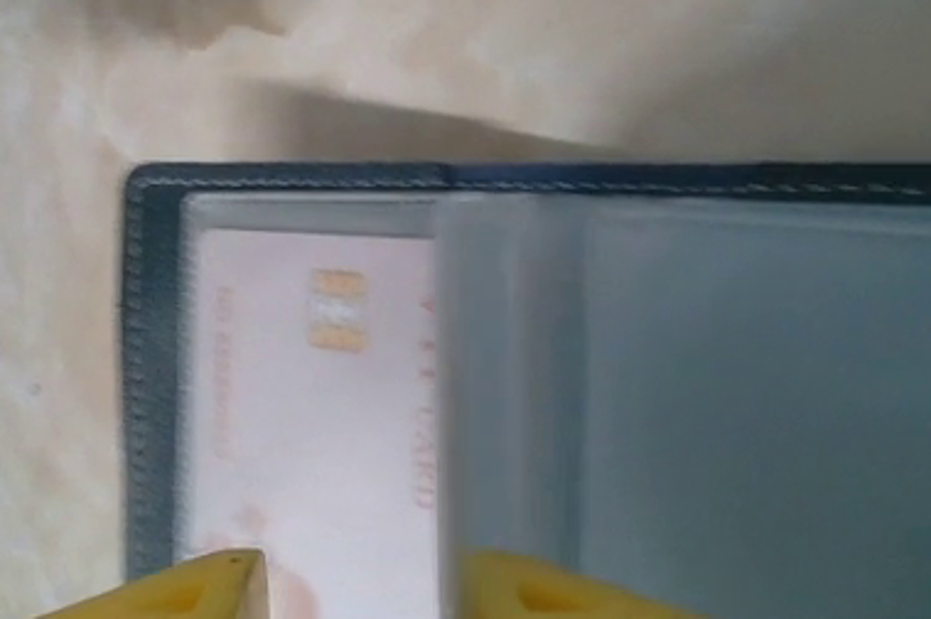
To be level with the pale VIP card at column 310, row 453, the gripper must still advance 4.7 cm.
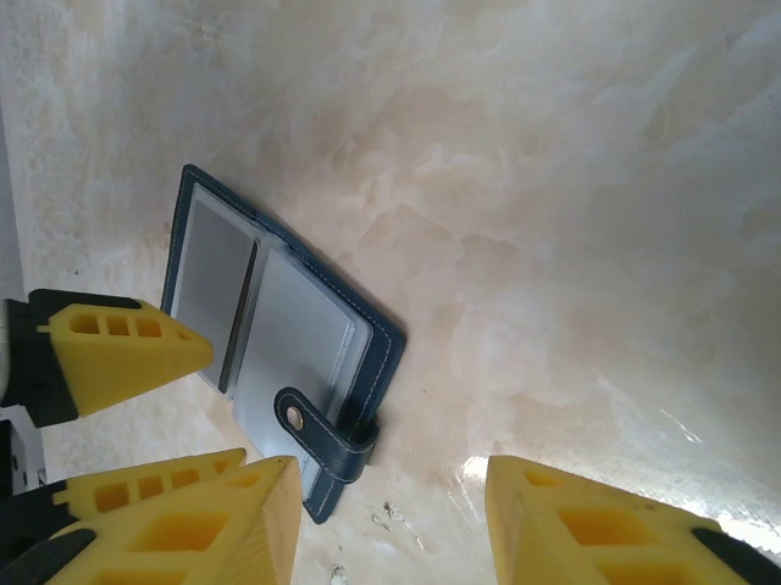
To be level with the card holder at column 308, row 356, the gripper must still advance 9.7 cm.
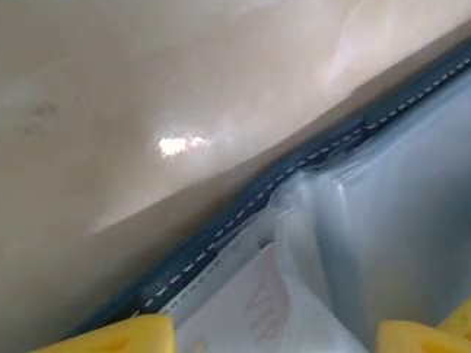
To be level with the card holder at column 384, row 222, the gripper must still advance 3.8 cm.
